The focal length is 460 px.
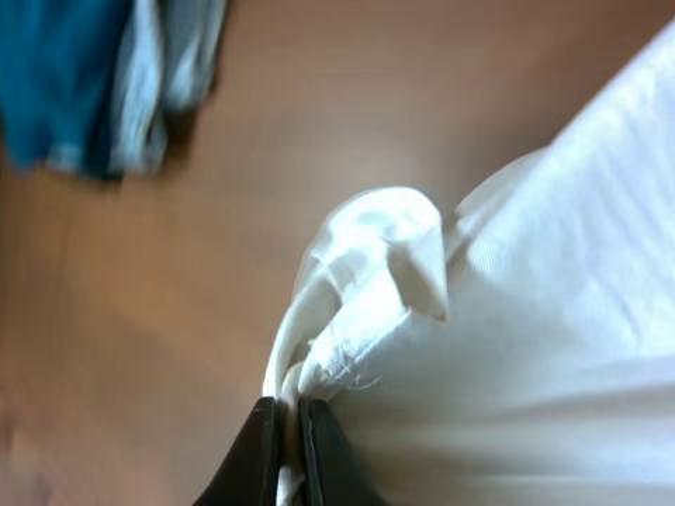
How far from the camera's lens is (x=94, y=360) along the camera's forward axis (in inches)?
16.87

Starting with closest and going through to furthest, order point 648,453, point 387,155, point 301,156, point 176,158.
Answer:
1. point 648,453
2. point 387,155
3. point 301,156
4. point 176,158

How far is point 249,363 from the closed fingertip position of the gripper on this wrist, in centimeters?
22.4

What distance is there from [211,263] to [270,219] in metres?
0.066

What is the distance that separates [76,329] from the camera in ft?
1.496

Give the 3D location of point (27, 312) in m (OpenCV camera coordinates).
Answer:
(-0.385, 0.074, 0.532)

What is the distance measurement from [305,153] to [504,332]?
159 mm

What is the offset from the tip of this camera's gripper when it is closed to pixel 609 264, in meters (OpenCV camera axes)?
(0.122, -0.030, 0.106)

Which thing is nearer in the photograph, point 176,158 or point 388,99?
point 388,99

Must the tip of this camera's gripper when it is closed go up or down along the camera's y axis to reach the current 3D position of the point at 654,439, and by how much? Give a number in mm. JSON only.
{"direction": "down", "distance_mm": 39}

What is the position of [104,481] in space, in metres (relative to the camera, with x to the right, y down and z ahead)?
(-0.217, 0.213, 0.405)

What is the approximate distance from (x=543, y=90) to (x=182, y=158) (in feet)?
0.886

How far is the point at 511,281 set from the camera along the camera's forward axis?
0.699 ft

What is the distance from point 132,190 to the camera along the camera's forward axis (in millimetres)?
410

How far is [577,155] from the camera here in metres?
0.203

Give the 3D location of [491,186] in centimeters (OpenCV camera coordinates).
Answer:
(7.2, -3.2, 22.3)

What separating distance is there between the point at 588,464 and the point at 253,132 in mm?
269

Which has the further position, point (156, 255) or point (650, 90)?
point (156, 255)

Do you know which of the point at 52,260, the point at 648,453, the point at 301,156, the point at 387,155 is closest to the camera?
the point at 648,453

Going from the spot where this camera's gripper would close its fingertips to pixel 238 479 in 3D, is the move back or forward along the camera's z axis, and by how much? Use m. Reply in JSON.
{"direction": "back", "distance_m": 0.035}

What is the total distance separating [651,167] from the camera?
193mm

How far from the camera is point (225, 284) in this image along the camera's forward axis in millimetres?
328

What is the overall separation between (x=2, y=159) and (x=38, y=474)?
43.9 cm

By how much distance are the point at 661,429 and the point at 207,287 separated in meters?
0.275

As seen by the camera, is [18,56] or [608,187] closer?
[608,187]

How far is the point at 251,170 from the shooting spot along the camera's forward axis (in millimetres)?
320

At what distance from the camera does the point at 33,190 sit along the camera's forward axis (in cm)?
54.8
